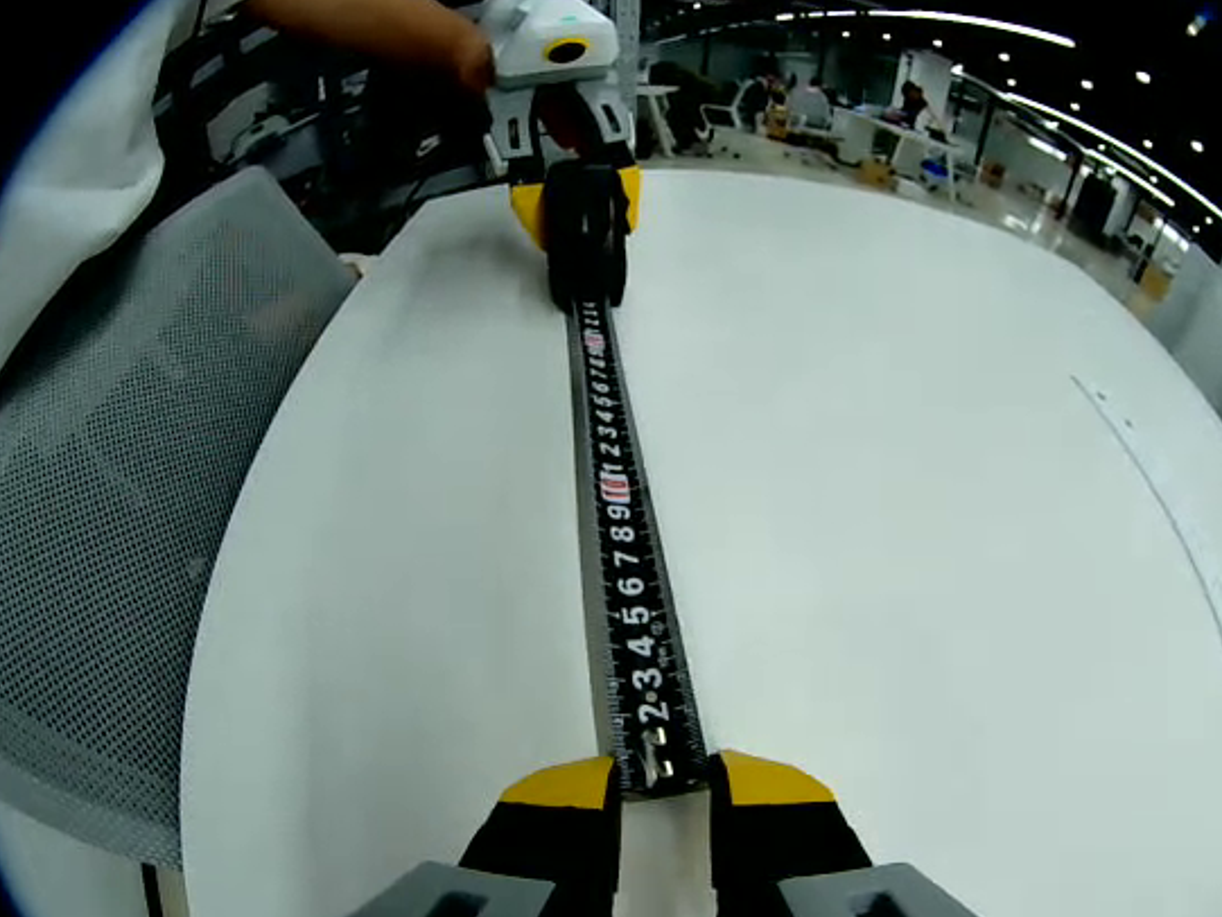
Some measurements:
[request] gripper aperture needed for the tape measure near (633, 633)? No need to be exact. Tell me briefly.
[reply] About 26 mm.
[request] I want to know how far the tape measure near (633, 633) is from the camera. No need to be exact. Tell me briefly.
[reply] About 140 mm.
